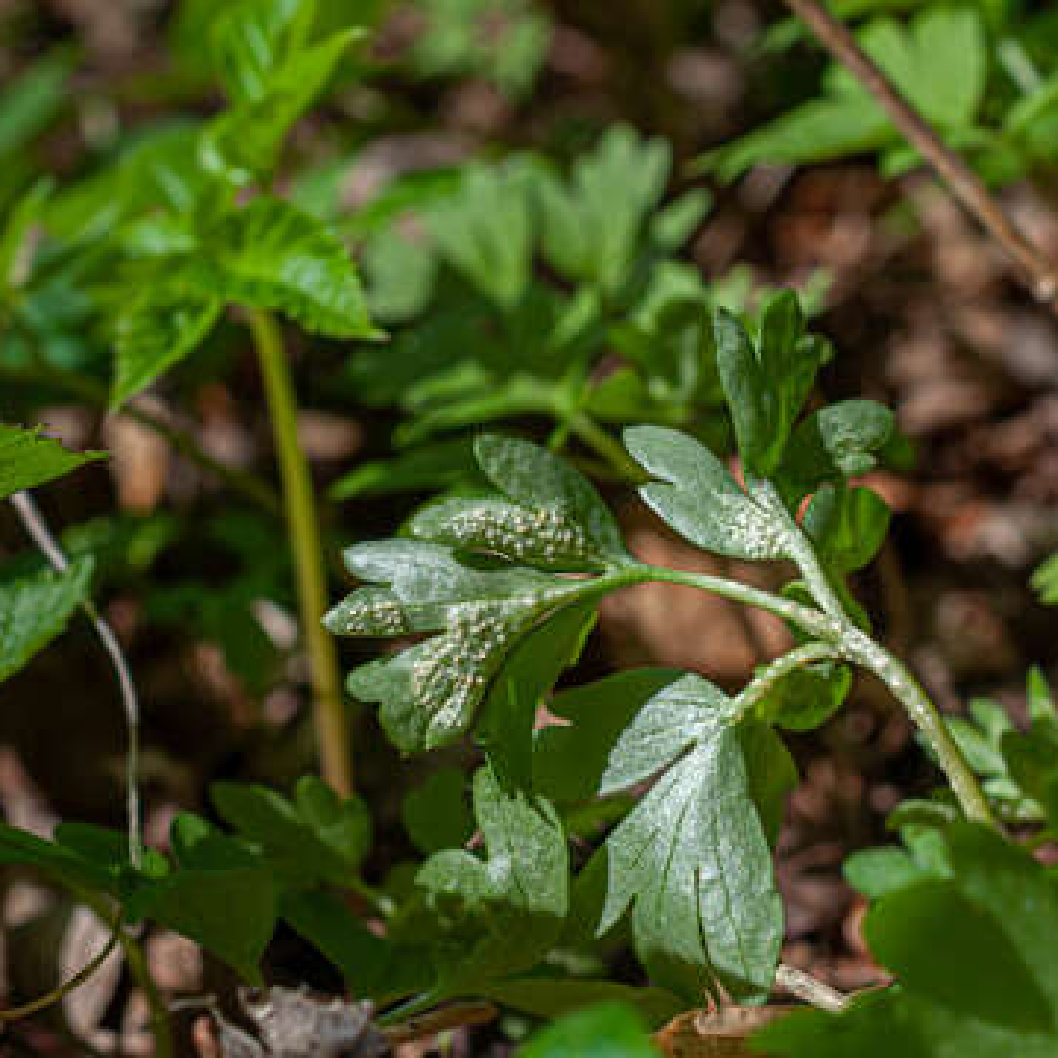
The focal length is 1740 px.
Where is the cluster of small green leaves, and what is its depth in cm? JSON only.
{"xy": [639, 718], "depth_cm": 16.6}
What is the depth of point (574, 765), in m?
0.166
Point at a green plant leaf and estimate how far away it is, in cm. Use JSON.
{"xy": [686, 833], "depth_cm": 16.2}
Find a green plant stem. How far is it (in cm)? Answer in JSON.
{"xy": [301, 551], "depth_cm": 25.0}
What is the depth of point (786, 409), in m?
0.168
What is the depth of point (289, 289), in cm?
21.9
